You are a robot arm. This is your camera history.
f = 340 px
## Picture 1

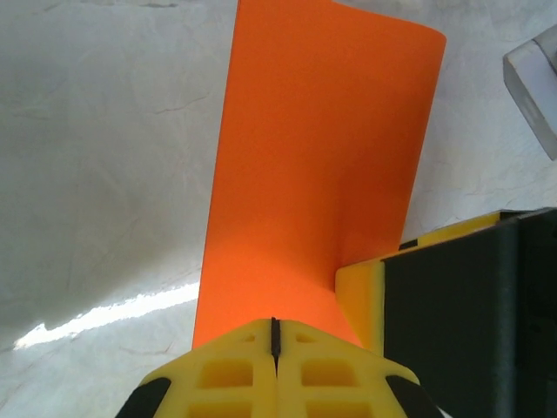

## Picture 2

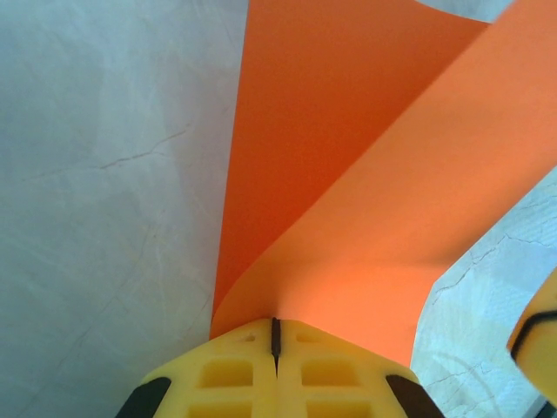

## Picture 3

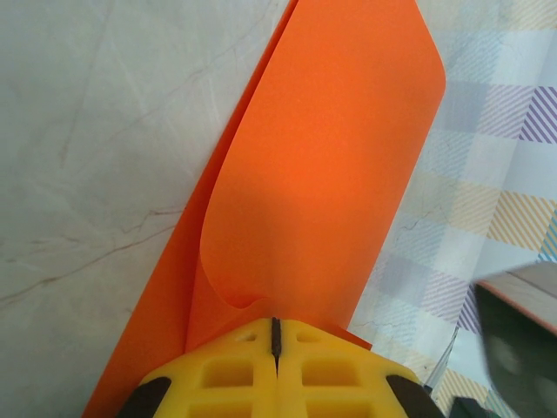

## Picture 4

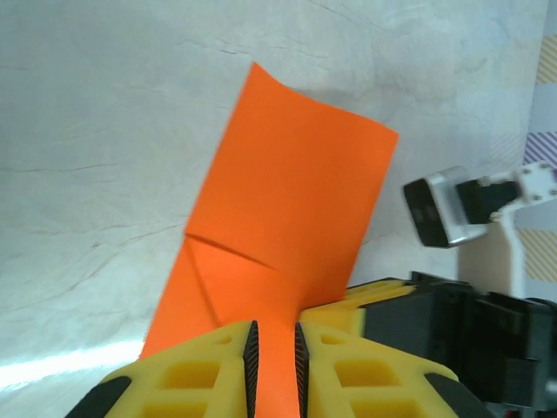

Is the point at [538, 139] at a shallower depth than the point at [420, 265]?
No.
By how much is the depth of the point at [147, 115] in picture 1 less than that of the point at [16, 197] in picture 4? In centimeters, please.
2.4 centimetres.
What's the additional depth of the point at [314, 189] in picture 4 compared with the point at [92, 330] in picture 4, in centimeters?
6.0 centimetres.
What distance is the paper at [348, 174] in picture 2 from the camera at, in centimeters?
9.4 centimetres.
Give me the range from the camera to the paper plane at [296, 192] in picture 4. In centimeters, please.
19.9 centimetres.
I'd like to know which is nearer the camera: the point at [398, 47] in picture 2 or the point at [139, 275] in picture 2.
The point at [139, 275] in picture 2.
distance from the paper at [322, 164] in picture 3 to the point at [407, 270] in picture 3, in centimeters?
13.7 centimetres.
